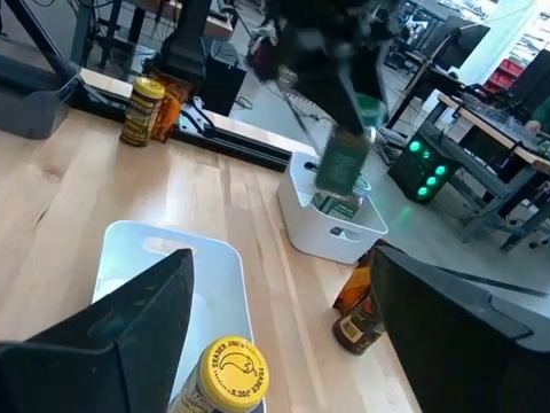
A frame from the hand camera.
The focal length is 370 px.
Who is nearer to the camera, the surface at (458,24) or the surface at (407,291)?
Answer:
The surface at (407,291)
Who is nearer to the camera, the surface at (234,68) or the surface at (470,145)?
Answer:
The surface at (234,68)
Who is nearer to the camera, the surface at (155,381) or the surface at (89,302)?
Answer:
The surface at (155,381)
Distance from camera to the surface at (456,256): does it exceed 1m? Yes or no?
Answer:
Yes
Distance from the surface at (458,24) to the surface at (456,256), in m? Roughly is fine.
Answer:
2.3m
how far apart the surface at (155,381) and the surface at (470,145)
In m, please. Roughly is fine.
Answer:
4.0m
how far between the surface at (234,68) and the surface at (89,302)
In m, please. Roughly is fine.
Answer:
2.2m
